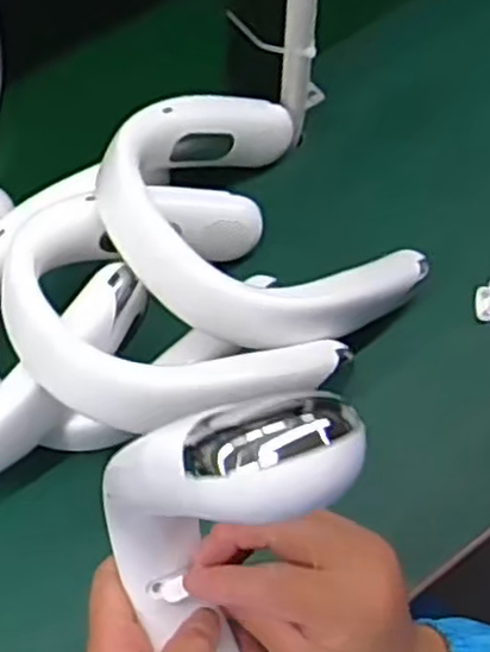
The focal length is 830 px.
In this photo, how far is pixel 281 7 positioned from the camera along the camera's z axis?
0.608m

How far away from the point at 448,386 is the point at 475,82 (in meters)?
0.295

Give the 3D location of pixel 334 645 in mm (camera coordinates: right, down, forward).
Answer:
(39, 139, 350)

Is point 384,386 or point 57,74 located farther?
point 57,74

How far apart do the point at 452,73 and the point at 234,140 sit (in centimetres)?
23.1

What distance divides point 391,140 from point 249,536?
463 millimetres

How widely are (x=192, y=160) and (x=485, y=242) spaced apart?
243 millimetres

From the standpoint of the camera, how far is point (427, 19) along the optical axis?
0.768 meters

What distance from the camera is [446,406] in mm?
607

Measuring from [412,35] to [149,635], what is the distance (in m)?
0.591

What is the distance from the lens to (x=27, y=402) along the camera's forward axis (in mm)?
486

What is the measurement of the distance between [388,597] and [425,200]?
16.91 inches

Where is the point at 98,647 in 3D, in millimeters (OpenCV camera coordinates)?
(-66, 144, 356)

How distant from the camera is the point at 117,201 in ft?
1.765

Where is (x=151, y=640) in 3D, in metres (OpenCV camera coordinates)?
(-0.043, 0.145, 0.367)

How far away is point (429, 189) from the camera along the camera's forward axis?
28.00 inches

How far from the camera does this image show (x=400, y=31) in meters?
0.766

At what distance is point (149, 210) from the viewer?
53.2 cm

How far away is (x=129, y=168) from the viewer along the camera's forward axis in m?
0.535

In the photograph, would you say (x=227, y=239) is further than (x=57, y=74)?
No
